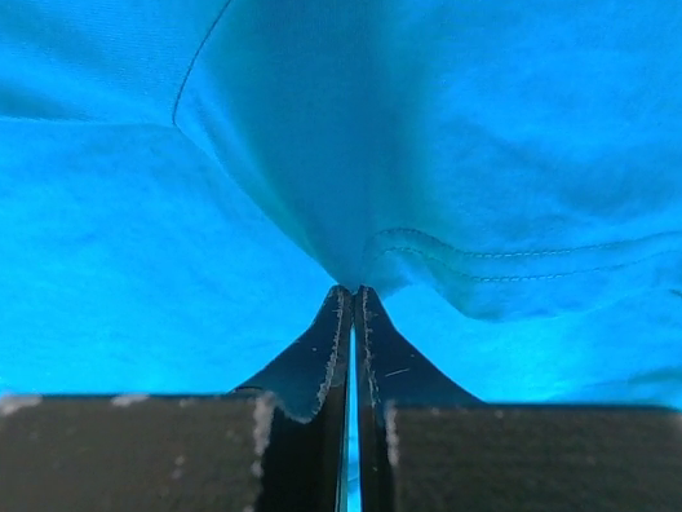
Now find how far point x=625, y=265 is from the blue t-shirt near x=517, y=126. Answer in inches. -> approx 3.0 inches
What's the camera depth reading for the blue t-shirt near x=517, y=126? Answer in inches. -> Its depth is about 6.2 inches.
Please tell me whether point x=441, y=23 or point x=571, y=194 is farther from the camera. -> Point x=571, y=194, I'd say.
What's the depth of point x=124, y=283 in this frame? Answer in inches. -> I'd say 8.2 inches.
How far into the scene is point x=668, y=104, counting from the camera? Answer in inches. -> Close to 6.0 inches.
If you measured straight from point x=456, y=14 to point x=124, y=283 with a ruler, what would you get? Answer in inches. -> They're about 6.3 inches apart.
